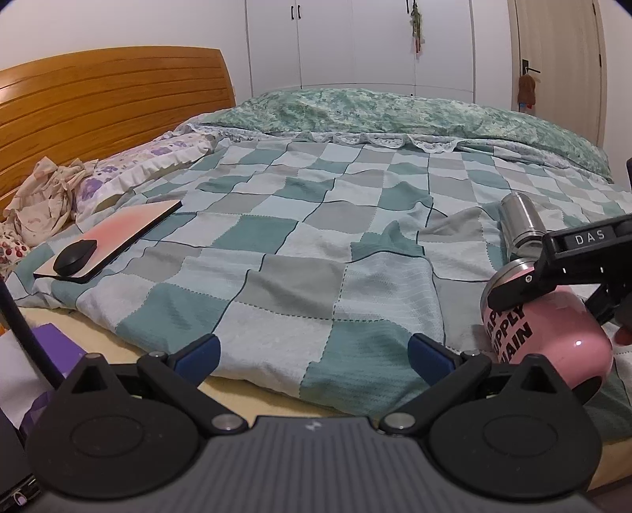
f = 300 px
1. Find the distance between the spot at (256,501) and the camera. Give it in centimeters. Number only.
3.8
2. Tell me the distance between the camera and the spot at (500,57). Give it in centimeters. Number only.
138.6
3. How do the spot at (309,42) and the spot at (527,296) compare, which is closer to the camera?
spot at (527,296)
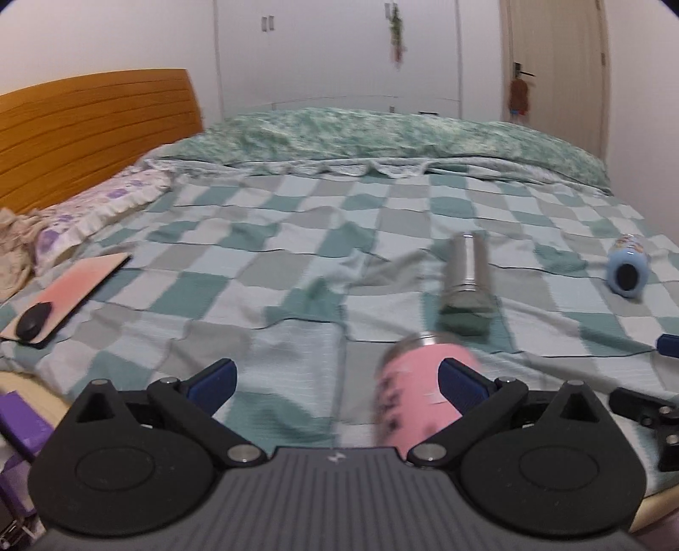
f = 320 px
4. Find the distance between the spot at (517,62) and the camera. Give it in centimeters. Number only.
148.0
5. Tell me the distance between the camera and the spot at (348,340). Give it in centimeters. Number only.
32.9
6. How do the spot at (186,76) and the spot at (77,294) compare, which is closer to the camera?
spot at (77,294)
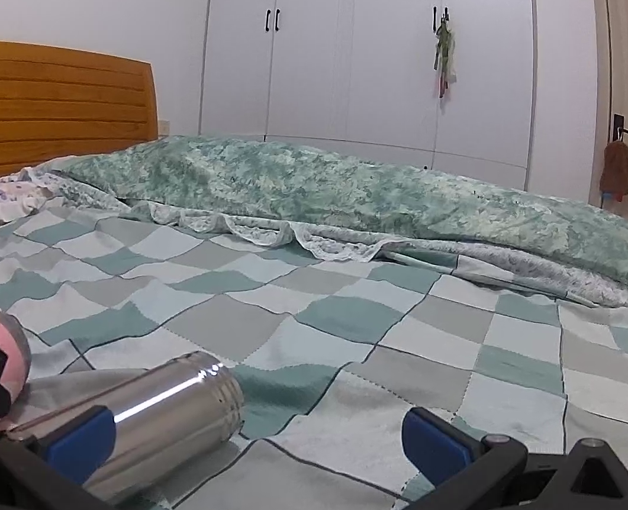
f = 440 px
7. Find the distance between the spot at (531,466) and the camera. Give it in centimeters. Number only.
7.9
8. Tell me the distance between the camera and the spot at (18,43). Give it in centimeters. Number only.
120.7
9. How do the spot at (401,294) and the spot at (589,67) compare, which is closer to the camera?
spot at (401,294)
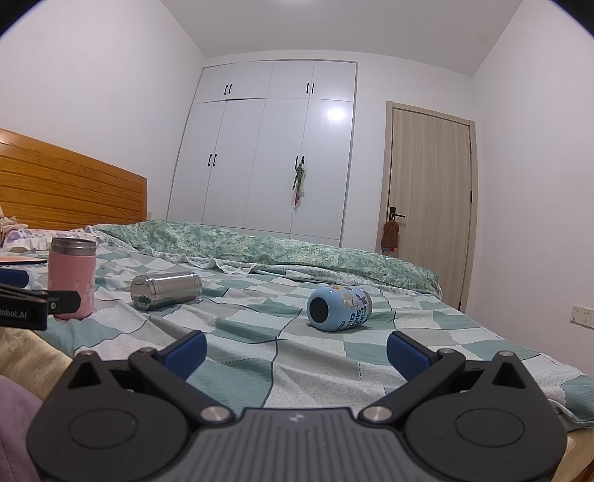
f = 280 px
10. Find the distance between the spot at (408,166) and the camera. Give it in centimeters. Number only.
219.9
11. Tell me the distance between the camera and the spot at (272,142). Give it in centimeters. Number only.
236.1
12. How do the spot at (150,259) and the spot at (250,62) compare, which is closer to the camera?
spot at (150,259)
